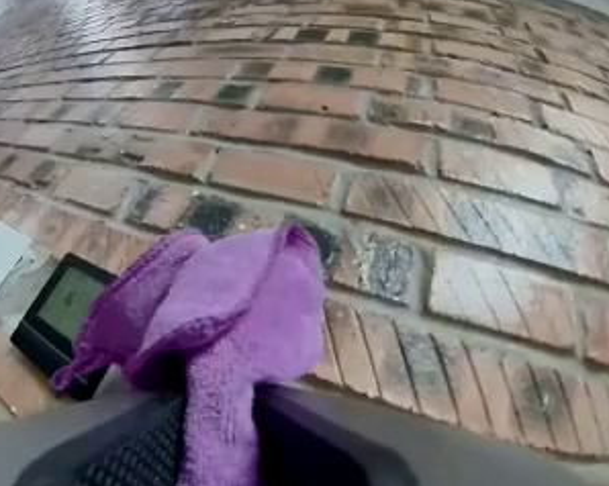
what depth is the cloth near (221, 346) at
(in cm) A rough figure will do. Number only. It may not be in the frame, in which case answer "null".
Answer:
9
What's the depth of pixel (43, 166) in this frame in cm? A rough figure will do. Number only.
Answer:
29
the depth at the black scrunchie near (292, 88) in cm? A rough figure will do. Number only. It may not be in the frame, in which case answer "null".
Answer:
null
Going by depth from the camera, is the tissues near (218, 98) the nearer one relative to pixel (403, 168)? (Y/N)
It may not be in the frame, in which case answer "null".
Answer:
null
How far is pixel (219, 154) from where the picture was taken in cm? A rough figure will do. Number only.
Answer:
28
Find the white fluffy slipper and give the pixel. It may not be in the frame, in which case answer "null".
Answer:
null
